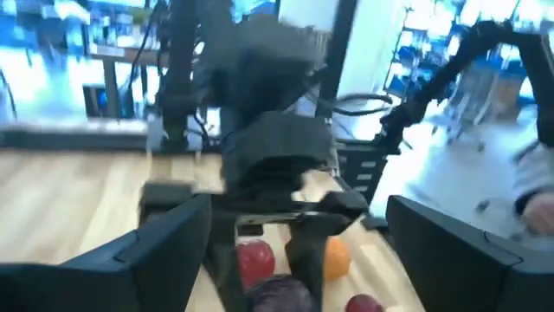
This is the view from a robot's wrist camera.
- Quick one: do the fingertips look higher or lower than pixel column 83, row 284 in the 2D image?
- Higher
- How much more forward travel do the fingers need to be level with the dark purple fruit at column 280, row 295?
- Around 5.3 cm
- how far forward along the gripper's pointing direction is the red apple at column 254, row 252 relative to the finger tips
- Around 20.2 cm
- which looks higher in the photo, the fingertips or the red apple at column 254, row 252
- The fingertips
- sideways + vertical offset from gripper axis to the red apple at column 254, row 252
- Left by 4.2 cm, down by 18.1 cm
